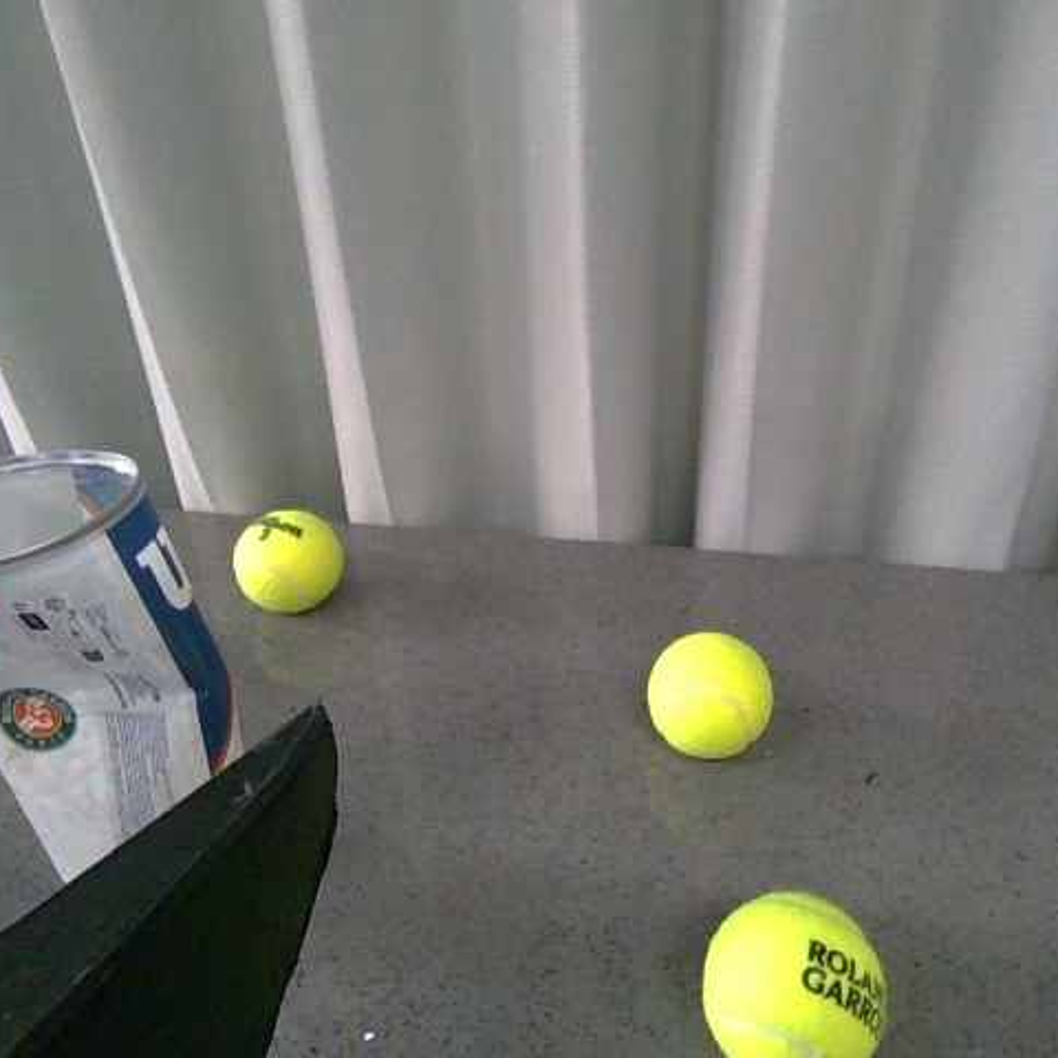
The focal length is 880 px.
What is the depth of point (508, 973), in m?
0.37
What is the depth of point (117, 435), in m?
0.71
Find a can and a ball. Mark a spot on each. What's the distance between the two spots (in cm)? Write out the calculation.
Can: at (76, 649), depth ≈ 27.3 cm
Ball: at (792, 975), depth ≈ 30.3 cm
Difference in the image plane ≈ 25.9 cm
Depth difference = 30.3 − 27.3 = 3.0 cm
Total distance = √(difference in the image plane² + depth difference²) = √(25.9² + 3.0²) = 26.1 cm
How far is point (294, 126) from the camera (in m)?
0.53
